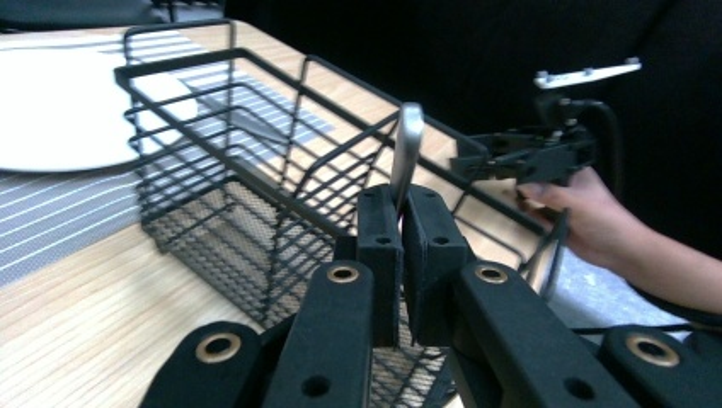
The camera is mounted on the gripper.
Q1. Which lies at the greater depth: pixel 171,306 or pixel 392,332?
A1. pixel 171,306

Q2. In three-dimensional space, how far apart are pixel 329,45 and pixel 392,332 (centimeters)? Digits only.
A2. 149.7

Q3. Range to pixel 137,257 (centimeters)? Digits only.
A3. 24.9

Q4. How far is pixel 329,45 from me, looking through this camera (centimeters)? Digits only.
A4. 142.7

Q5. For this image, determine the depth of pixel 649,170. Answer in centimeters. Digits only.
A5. 101.0

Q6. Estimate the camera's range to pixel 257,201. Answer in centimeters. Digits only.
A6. 31.9

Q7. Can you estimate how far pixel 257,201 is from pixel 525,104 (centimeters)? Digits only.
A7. 103.9

